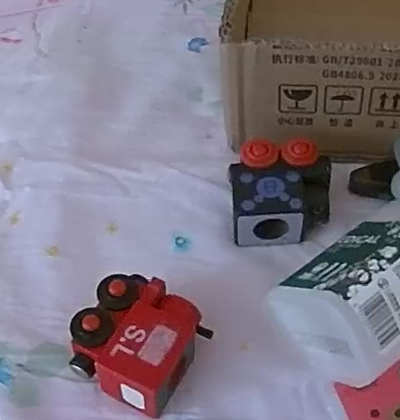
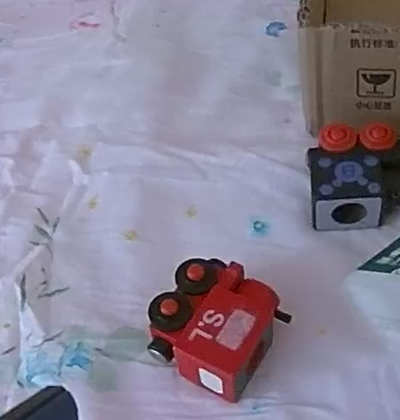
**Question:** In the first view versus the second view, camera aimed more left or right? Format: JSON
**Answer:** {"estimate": "right"}

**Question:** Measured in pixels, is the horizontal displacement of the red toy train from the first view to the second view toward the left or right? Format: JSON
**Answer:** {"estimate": "right"}

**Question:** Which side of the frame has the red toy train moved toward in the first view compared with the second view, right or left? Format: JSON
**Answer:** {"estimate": "left"}

